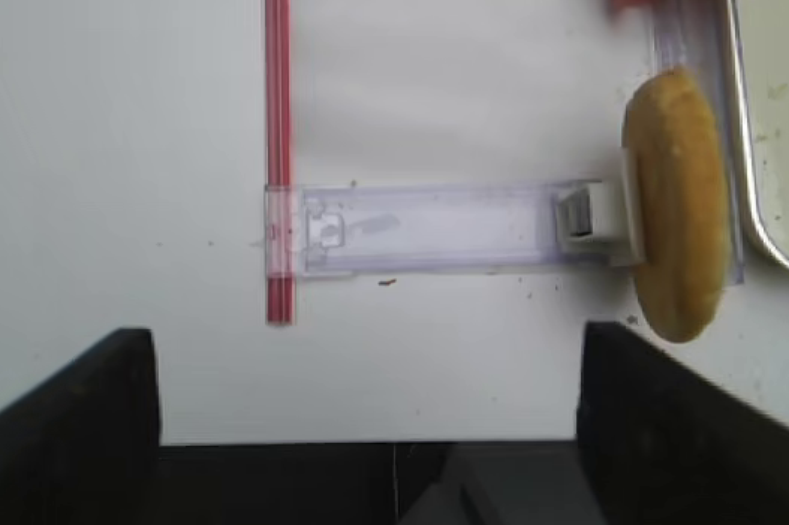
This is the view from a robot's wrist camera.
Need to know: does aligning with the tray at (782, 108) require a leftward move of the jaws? no
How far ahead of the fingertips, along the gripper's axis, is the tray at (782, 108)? The forward distance from the fingertips along the approach axis to the tray at (782, 108) is 19.8 centimeters.
